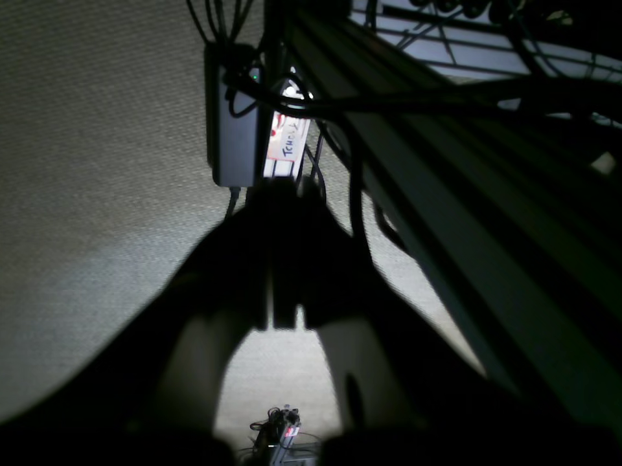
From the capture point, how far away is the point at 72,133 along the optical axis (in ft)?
1.835

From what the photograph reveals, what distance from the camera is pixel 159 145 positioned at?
1.974 ft

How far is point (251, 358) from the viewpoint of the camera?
1074mm

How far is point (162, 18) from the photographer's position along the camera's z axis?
48.8 cm

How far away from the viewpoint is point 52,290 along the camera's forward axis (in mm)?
763

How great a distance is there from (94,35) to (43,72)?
0.100 metres

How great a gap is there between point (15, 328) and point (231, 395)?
68.3cm

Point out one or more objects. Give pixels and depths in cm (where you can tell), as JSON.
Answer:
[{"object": "grey box", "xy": [235, 127], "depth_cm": 55.1}, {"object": "red-edged label", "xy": [289, 138], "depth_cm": 57.5}, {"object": "metal frame beam", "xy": [448, 214]}]

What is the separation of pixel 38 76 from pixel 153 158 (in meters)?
0.199

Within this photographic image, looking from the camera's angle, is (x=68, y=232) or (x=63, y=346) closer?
(x=68, y=232)

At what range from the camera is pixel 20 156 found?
0.565 metres

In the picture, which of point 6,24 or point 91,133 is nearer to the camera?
point 6,24

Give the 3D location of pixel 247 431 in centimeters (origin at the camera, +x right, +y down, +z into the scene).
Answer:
(-26.1, 80.8, 140.4)

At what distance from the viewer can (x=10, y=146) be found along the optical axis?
553mm

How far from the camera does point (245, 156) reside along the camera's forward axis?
1.924 ft

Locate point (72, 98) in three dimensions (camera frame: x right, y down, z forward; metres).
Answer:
(-0.375, -0.212, 0.526)

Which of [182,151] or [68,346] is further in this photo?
[68,346]

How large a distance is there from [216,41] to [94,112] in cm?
23.1
